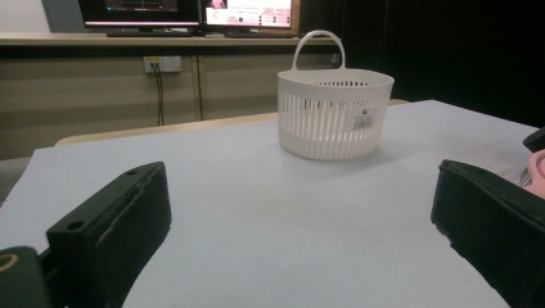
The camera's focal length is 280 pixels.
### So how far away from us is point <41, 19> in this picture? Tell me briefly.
Roughly 320.7cm from the viewpoint.

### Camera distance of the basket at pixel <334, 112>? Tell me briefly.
Maybe 33.1cm.

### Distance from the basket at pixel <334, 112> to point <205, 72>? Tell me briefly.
Roughly 128.5cm.

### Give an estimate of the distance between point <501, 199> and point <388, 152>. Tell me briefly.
Approximately 35.0cm.

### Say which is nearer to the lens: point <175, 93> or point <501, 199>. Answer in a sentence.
The closer one is point <501, 199>.

